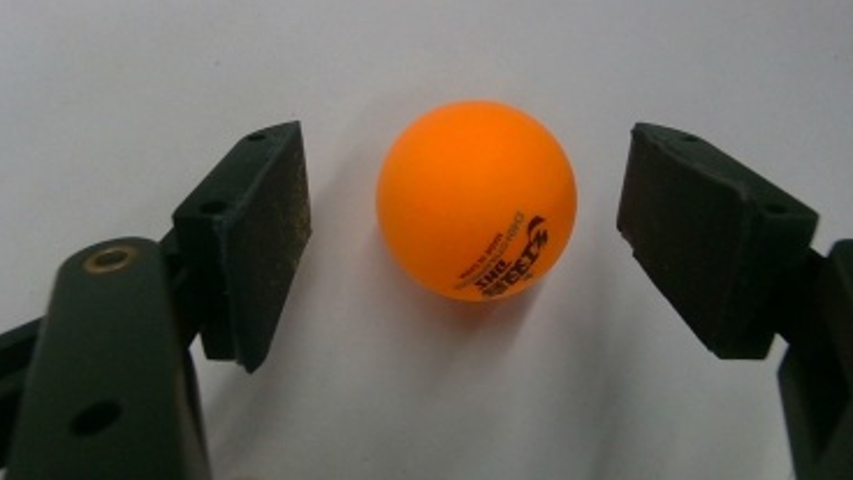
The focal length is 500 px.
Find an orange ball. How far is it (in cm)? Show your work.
Position in the image: (476, 200)
Edge pixels: (431, 111), (520, 289)
Apparent size = sqrt((520 - 431)^2 + (289 - 111)^2) = 199 px
Real size: about 3.6 cm
Distance = focal length * real size / apparent size = 500 * 3.6 / 199 = 9.0 cm
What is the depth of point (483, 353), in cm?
11.1
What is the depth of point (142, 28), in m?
0.13
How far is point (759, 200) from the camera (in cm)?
6.9
